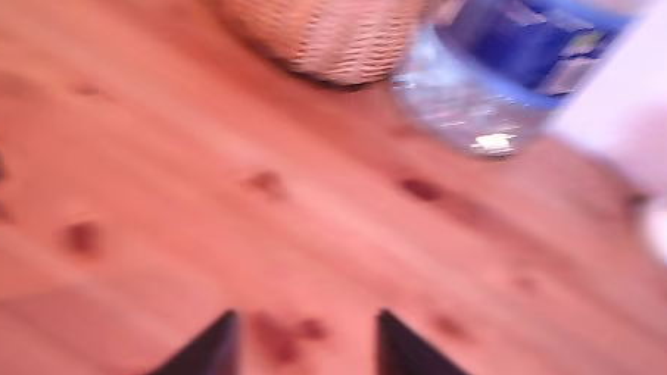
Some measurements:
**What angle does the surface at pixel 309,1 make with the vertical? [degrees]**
2

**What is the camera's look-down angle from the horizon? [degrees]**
39

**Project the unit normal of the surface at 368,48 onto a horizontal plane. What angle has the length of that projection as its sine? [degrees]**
90

